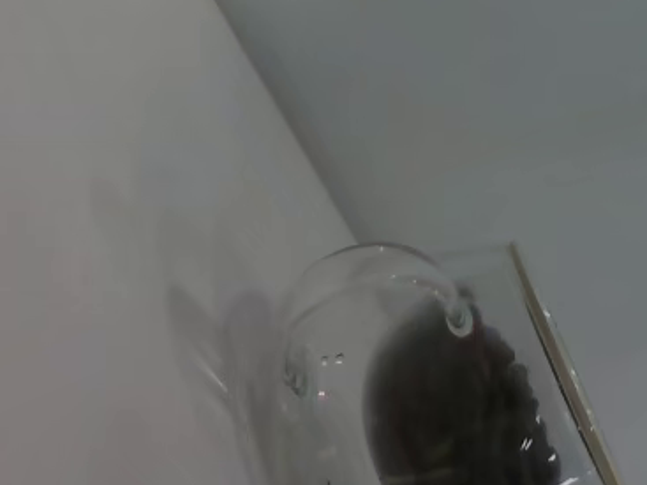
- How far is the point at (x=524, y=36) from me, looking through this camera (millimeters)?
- 487 mm
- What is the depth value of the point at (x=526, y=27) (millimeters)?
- 485 mm
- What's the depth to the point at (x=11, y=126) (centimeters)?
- 21.8 cm
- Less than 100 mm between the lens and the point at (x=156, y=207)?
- nope
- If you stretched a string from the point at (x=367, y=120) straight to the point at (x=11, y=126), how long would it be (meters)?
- 0.302 m
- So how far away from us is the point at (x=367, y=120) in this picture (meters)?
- 0.507 m
